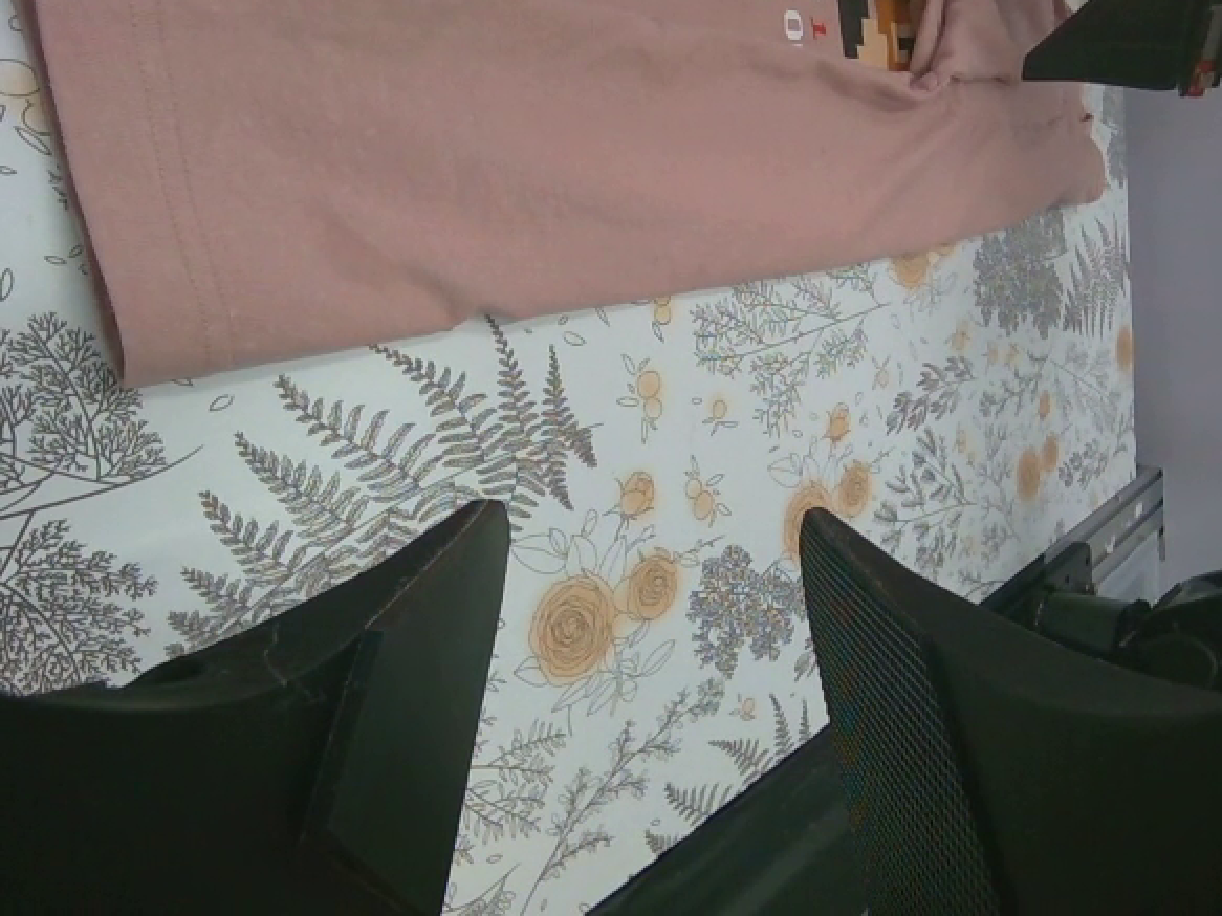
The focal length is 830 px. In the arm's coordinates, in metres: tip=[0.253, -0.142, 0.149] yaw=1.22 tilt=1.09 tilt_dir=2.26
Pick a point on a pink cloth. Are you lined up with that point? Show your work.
Pink cloth: at (351, 128)
Where the gripper would land, going straight down: (338, 477)
Error right in the image ≈ 0.001 m
Error up in the image ≈ 0.103 m
Image right, in the arm's axes = (cos(yaw), sin(yaw)) = (cos(1.22), sin(1.22)) = (0.344, 0.939)
Image up, in the arm's axes = (-sin(yaw), cos(yaw)) = (-0.939, 0.344)
Move = error right × image right + error up × image up = 0.001 × (0.344, 0.939) + 0.103 × (-0.939, 0.344) = (-0.096, 0.036) m
Target = tip + move = (0.253, -0.142) + (-0.096, 0.036) = (0.157, -0.106) m
Length of the move = √((-0.096)² + 0.036²) = 0.103 m
Lined up (within 0.02 m)? 0.103 ≥ 0.02, so no
